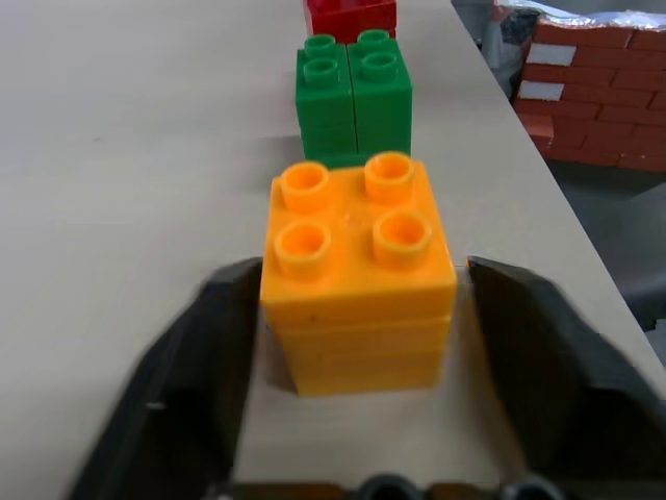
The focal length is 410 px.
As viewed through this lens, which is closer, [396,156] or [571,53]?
[396,156]

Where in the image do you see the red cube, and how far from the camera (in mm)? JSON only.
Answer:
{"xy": [349, 16], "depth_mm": 138}

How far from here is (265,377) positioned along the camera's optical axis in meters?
0.090

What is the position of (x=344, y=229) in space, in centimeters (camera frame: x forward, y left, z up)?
(7.8, -0.2, 0.4)

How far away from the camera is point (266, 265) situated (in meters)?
0.074

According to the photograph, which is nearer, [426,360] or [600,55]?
[426,360]

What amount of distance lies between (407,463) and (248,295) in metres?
0.048

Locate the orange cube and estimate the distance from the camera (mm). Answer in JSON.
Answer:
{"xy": [359, 271], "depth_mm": 68}

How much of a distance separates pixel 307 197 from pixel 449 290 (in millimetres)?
32

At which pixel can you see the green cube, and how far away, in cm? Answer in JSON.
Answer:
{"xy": [358, 92], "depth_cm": 10.4}

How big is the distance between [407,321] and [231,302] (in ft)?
0.119

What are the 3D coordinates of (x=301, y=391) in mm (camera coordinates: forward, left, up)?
(86, 7, -29)

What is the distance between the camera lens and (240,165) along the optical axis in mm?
141

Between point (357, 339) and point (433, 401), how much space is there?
2.7 centimetres

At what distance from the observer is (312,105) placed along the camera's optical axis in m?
0.106

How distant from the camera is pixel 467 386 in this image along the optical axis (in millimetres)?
87

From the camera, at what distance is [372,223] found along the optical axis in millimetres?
79

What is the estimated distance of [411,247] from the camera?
0.211 feet

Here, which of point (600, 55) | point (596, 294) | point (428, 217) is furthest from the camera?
point (600, 55)

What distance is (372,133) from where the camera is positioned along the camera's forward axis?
0.371ft
